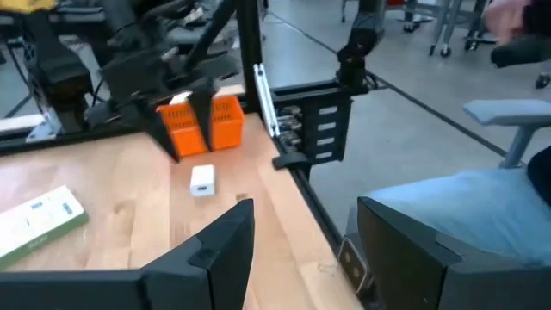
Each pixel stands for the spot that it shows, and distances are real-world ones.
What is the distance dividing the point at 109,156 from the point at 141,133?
0.273ft

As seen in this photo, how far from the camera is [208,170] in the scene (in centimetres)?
42.1

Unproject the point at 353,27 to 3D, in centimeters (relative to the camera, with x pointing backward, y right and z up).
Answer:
(-58.9, 16.0, 27.5)

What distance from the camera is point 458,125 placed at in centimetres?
203.8

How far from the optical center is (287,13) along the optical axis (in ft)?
17.457

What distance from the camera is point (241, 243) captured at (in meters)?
0.083

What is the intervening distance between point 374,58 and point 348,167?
87.31 inches

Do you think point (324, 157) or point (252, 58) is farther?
point (324, 157)

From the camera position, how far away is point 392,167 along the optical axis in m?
1.690

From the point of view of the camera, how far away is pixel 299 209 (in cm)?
37.8

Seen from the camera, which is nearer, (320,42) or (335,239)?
(335,239)

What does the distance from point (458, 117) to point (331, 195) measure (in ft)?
4.509

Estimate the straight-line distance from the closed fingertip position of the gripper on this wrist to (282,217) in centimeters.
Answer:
26.7

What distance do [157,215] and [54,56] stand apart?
338 mm

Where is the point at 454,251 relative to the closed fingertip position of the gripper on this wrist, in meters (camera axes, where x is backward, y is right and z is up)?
(0.046, 0.030, -0.002)

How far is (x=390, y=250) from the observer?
8.0 centimetres

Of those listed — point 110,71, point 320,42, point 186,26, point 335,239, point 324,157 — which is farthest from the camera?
point 320,42

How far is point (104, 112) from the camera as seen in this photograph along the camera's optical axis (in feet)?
1.025

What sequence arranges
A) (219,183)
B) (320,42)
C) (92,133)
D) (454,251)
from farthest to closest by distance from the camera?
(320,42)
(92,133)
(219,183)
(454,251)

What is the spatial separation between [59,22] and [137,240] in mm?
854

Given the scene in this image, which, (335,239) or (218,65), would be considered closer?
(218,65)

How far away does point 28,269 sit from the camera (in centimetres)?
31.8

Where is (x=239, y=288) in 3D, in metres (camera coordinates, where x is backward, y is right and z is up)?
(-0.083, -0.011, -0.039)

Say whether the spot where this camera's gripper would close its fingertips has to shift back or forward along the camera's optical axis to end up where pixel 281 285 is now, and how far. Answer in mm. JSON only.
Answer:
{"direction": "forward", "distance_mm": 182}

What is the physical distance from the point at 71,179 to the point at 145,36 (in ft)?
0.986

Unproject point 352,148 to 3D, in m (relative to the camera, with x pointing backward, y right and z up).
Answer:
(-1.868, 0.499, 0.059)

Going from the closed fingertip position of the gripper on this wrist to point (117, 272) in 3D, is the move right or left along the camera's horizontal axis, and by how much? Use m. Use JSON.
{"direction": "left", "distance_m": 0.031}
